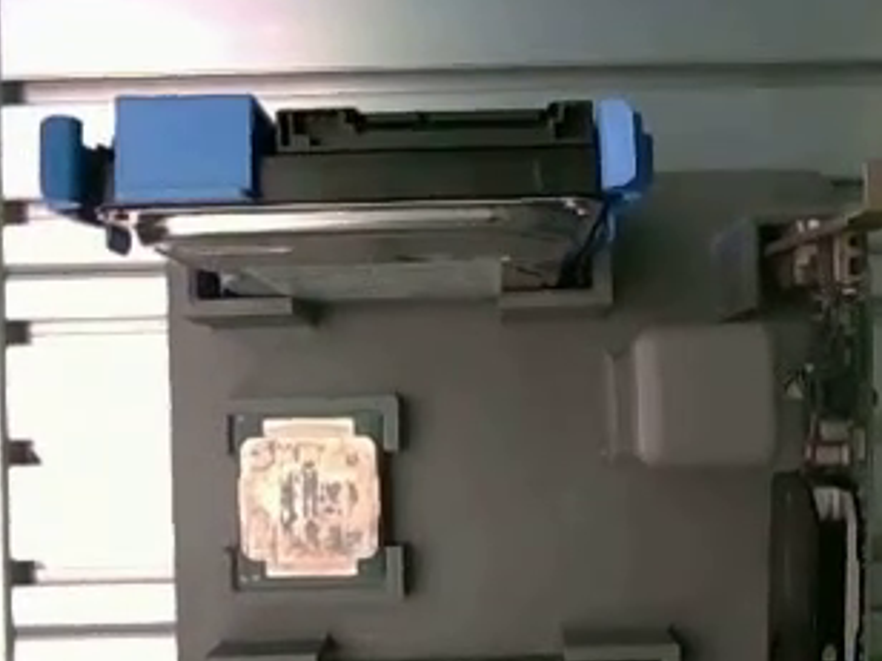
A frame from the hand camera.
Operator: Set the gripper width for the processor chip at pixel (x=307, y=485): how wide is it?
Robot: 4.3 cm.
